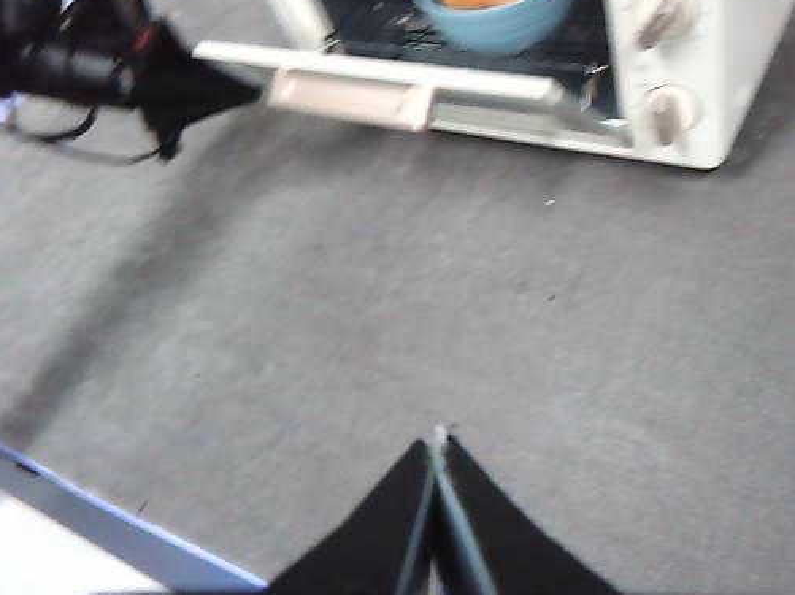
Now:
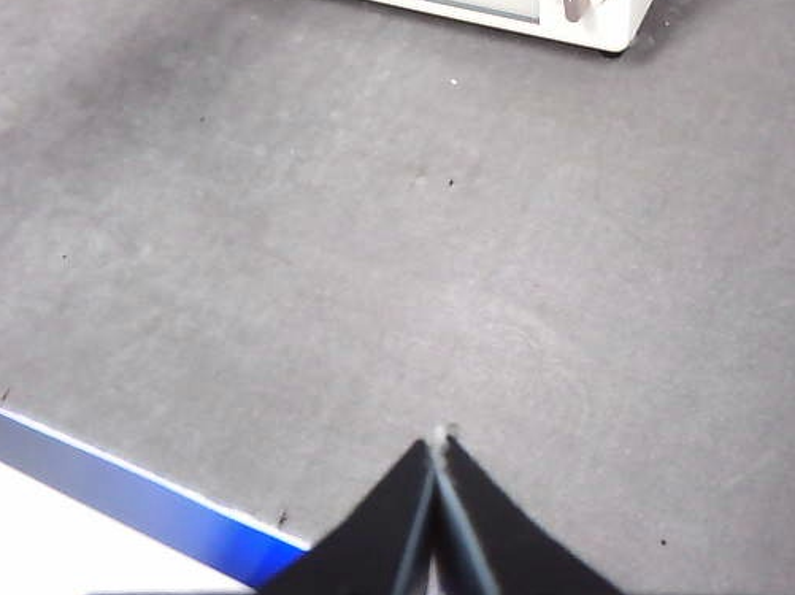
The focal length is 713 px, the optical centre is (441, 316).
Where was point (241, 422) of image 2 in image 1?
hidden
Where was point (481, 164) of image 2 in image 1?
[581, 279]
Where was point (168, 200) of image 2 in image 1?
[289, 321]
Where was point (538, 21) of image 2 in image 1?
[630, 145]
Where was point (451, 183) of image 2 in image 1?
[552, 298]
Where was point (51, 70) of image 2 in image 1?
[187, 207]
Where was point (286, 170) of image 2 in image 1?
[395, 290]
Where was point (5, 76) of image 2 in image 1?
[147, 214]
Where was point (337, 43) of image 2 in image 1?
[440, 171]
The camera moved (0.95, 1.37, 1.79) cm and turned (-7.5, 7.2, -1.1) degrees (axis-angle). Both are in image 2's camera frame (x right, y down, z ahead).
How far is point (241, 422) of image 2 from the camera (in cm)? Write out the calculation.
Same point in image 1: hidden, so can't triangulate
Depth by eye ≈ 44.1 cm
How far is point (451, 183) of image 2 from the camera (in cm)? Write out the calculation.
Same point in image 1: (552, 298)
Lens distortion: small
Corrected for the turn = (552, 298) rotated by (7.5, -7.2, 1.1) degrees = (463, 206)
Parallax in y = 206 - 183 = 23 px
Pixels from centre = 206 - 316 = -110 px
Depth = (focal length * move down - pixels from centre * move ahead) / parallax = (713 * 1.37 - (-110) * 1.79) / 23 = (976.81 - (-196.9)) / 23 = 1173.71 / 23 = 51.0 cm
